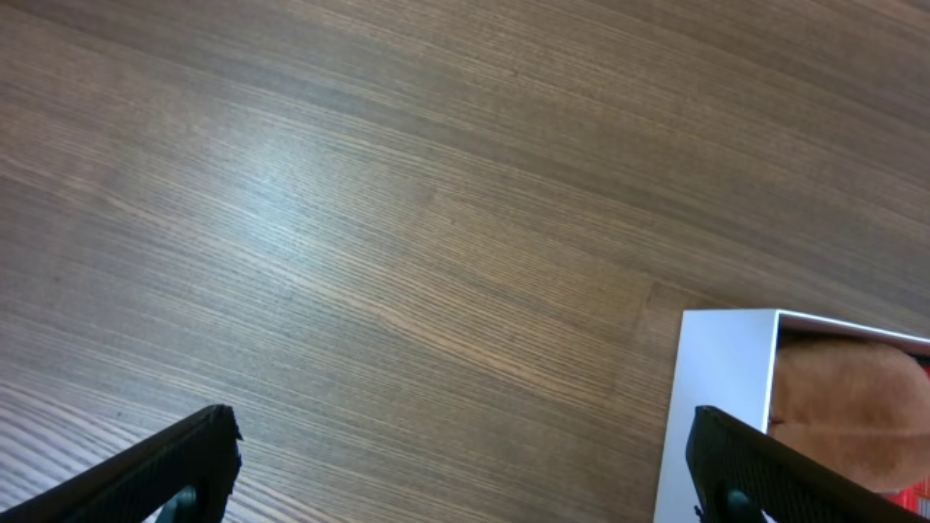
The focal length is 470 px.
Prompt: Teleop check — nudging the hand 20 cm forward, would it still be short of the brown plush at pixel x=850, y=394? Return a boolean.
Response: false

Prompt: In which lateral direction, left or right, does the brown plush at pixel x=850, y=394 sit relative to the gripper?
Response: right

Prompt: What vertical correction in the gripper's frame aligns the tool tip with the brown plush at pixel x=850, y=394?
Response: 9.9 cm down

